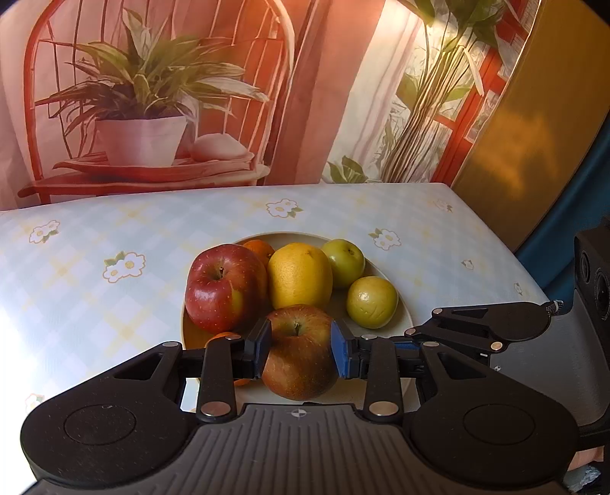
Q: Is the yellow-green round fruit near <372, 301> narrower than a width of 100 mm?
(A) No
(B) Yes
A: (B) Yes
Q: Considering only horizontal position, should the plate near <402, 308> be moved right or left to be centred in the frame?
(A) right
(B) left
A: (B) left
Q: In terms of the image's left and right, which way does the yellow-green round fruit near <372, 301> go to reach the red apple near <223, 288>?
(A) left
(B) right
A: (A) left
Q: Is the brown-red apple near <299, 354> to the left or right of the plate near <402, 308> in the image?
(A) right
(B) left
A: (B) left
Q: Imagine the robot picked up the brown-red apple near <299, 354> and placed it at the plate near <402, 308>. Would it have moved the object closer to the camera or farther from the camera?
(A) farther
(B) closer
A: (A) farther
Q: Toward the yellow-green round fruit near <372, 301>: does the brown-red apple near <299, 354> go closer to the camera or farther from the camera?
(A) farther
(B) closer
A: (A) farther
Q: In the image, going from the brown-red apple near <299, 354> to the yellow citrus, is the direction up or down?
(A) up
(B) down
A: (A) up
